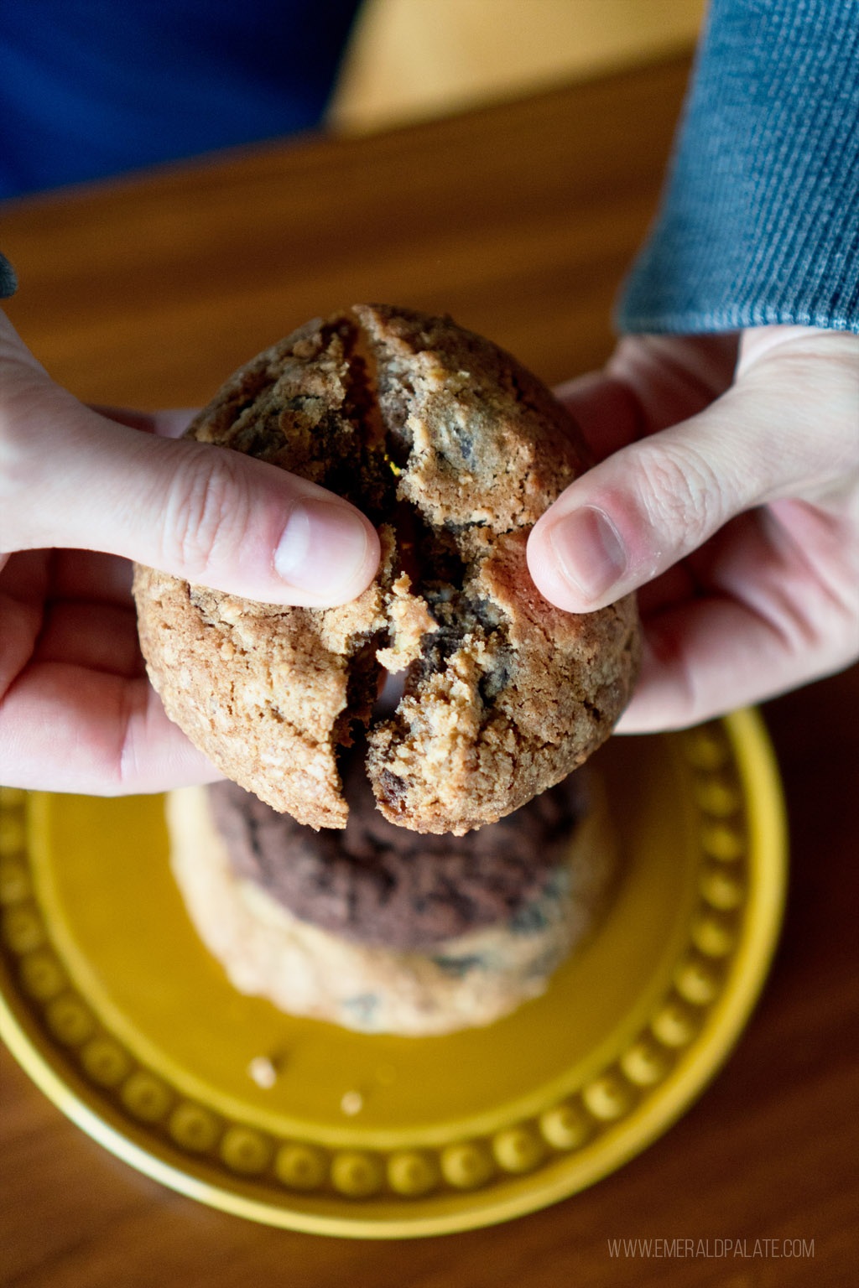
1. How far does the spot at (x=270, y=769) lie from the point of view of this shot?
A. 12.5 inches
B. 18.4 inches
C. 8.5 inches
C
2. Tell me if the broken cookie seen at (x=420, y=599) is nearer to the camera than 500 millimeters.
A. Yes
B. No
A
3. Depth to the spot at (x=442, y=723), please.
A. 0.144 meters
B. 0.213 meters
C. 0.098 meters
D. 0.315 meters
B
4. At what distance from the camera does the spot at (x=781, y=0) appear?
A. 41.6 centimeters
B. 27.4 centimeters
B
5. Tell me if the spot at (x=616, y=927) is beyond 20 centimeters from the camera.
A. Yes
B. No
A
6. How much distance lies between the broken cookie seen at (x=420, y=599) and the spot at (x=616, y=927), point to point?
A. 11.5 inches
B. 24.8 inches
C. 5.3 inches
C
